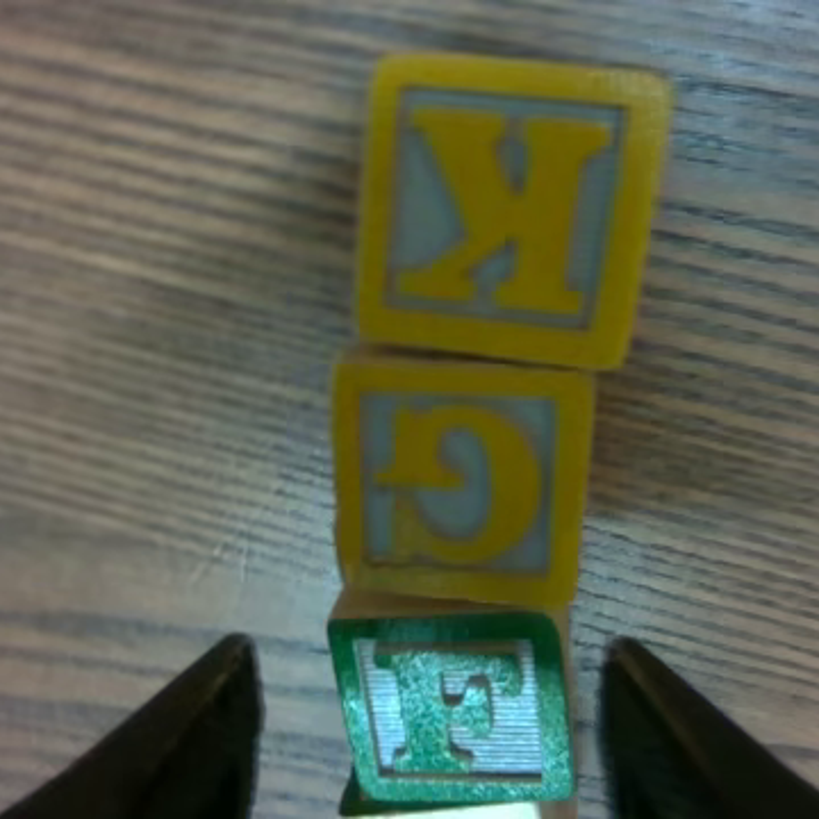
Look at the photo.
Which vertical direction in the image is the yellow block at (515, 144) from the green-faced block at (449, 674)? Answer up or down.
up

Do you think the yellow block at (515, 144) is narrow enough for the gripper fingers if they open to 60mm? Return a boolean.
true

